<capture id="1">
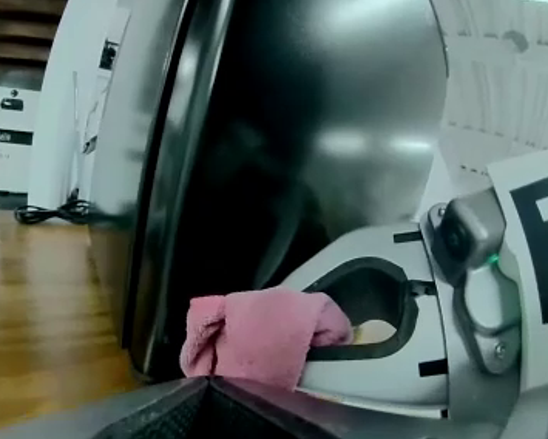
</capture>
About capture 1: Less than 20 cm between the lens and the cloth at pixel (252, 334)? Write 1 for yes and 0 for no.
1
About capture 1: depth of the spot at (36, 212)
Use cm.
Approx. 31.5 cm.
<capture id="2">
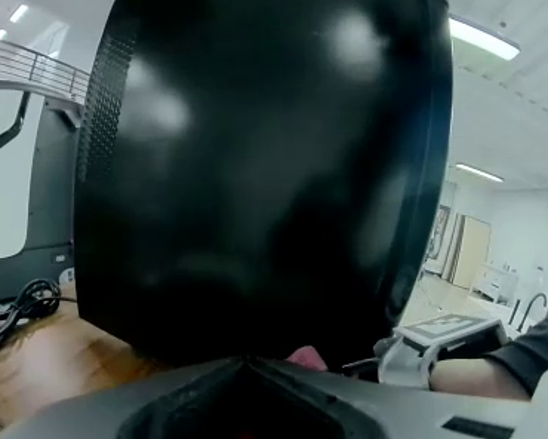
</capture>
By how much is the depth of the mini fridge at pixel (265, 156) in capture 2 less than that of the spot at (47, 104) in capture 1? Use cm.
49.5 cm.
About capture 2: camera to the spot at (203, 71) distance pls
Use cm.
Approx. 19.3 cm.
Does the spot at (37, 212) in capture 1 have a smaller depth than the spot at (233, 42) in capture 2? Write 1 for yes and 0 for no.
0
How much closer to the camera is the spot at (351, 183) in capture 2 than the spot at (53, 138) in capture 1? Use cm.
54.9 cm.
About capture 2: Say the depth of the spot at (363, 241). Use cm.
Approx. 19.6 cm.
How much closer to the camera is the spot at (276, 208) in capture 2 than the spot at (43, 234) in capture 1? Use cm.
9.6 cm.
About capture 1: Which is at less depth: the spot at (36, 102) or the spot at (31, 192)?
The spot at (31, 192).
